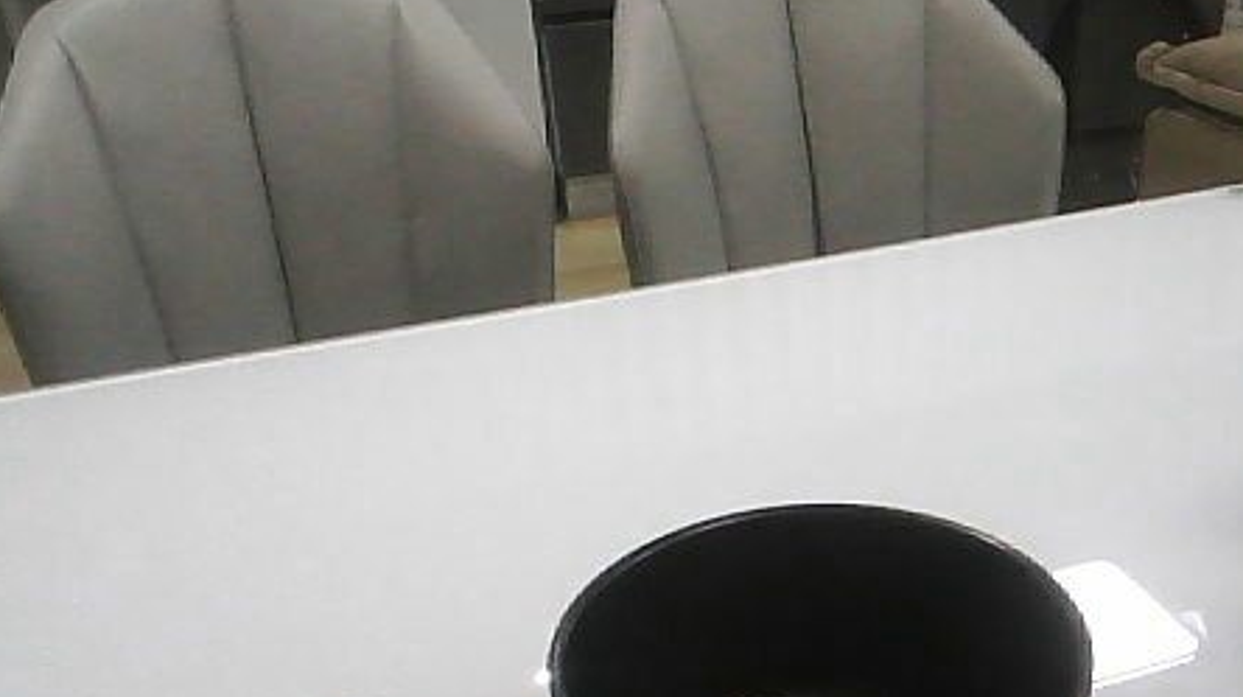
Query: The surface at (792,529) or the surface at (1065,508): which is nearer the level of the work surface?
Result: the surface at (1065,508)
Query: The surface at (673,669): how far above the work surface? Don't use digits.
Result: four centimetres
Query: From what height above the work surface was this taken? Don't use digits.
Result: thirty-four centimetres
